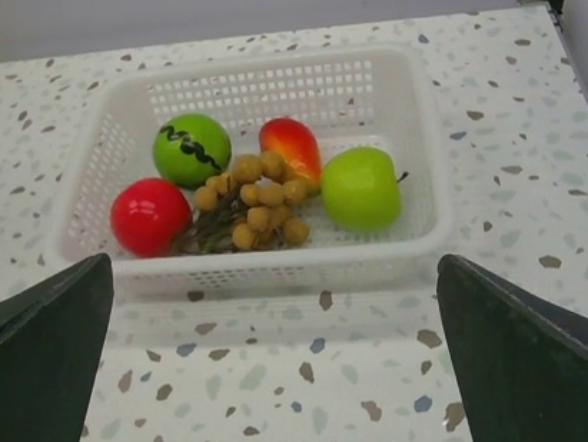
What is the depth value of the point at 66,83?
79.9 centimeters from the camera.
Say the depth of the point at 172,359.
I'd estimate 51.2 centimeters.
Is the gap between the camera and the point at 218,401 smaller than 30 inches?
Yep
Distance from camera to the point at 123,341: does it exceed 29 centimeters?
Yep
